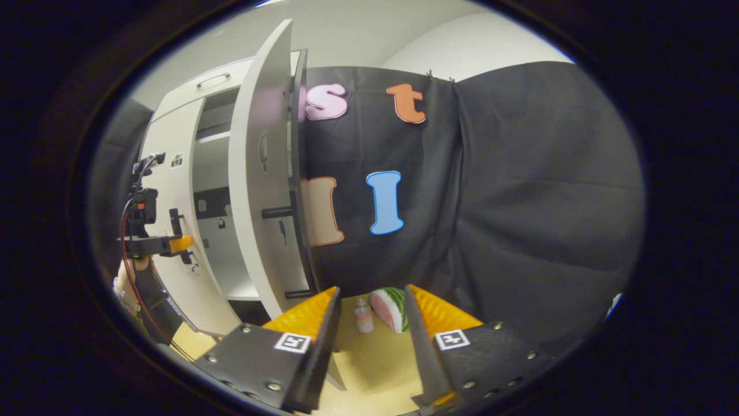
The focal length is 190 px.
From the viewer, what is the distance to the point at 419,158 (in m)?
0.70

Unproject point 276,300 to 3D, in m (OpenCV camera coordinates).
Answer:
(-0.077, 0.081, 0.121)

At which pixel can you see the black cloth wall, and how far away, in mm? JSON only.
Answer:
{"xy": [519, 202], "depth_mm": 467}

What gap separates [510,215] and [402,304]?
0.50m

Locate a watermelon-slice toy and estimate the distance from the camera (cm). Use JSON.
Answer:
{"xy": [389, 309], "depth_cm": 53.3}

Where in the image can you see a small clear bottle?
(363, 316)

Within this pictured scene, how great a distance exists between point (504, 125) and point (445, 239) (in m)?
0.60

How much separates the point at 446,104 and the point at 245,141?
89.0 centimetres

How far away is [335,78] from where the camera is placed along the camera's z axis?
580mm

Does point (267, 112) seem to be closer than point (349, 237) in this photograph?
Yes

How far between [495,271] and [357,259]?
55.0cm

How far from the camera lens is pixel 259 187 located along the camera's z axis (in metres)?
0.13

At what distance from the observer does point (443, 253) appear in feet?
2.60

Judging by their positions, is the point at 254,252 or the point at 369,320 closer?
the point at 254,252

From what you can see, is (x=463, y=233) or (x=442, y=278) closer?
(x=463, y=233)

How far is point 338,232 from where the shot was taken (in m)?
0.67

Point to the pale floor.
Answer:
[375, 358]

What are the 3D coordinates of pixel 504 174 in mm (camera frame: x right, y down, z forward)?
(475, -155, 516)

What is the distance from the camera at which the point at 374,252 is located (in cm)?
72.4

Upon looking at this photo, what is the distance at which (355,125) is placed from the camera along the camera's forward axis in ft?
2.09

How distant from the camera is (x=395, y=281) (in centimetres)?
77.5
